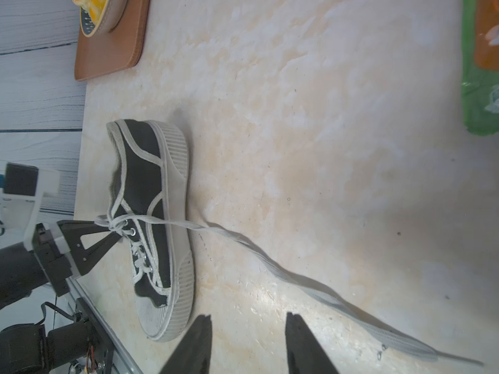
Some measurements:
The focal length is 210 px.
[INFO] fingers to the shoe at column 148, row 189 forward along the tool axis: 144mm
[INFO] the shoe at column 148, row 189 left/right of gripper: Left
